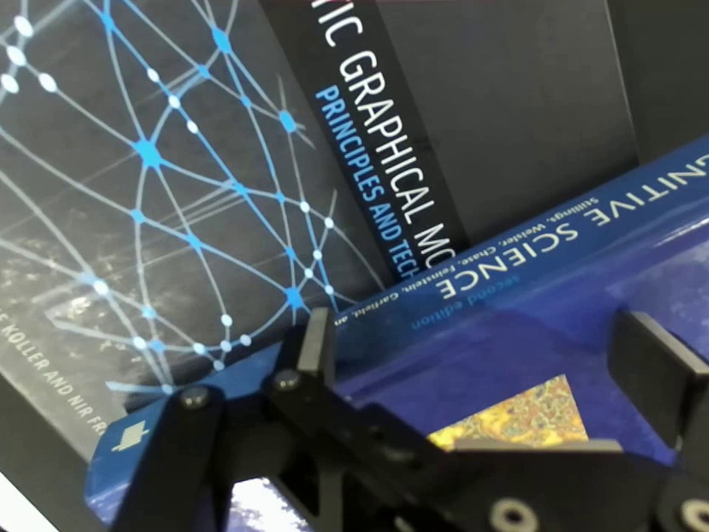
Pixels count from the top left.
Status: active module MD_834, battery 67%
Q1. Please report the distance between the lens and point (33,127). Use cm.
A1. 15.3 centimetres.

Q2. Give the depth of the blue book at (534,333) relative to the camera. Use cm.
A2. 14.7 centimetres.

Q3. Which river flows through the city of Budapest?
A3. The Danube

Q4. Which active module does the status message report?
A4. The active module is MD_834.

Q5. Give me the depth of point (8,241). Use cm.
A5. 16.6 centimetres.

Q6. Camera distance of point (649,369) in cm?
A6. 13.0 centimetres.

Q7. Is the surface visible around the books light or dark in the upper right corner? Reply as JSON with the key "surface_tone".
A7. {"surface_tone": "dark"}

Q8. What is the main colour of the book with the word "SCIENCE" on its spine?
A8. The book is mainly blue.

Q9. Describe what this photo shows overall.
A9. Two books lie close together, one partly overlapping the other and both at an angle. One has a pattern of linked lines and dots on its cover, and the other has its titled spine showing. Parts of a mechanical gripper reach in from the bottom and right.

